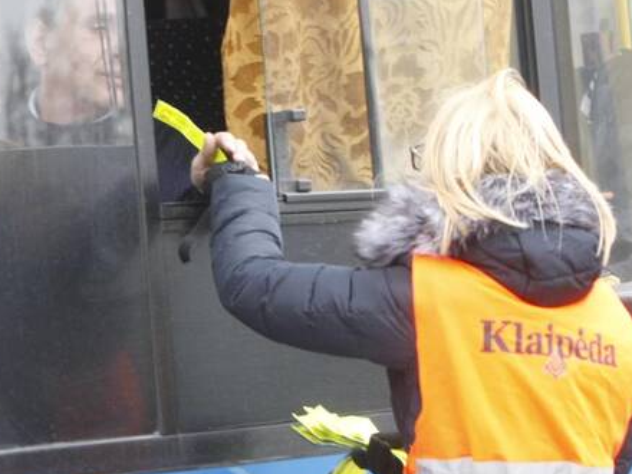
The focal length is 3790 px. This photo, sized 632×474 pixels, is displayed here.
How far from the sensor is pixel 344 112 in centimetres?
778

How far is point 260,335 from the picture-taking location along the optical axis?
6.96 metres

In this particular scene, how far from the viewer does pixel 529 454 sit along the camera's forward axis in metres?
6.15

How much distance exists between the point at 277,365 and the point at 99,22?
803mm

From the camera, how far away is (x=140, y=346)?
6858 mm

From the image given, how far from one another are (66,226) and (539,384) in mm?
1022

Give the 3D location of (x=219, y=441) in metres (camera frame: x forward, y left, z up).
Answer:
(7.04, 0.18, -0.38)

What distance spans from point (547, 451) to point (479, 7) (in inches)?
82.5

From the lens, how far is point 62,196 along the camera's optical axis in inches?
265

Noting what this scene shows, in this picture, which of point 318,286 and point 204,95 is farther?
point 204,95

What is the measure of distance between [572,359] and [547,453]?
160mm

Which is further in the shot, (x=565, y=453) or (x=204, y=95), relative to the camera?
(x=204, y=95)

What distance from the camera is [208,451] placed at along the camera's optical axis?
7.00 meters

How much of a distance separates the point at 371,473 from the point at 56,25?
106 centimetres

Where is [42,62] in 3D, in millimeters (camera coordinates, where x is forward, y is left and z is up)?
(6751, 488, 311)

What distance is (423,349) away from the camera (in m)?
6.21

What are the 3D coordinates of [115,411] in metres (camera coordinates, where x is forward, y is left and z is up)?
(6.76, 0.36, -0.31)

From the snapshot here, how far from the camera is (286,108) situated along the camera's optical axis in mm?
7683

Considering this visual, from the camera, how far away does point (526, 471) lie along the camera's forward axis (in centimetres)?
613

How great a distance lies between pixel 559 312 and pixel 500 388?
0.19 meters

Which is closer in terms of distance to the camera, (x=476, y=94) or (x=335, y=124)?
(x=476, y=94)
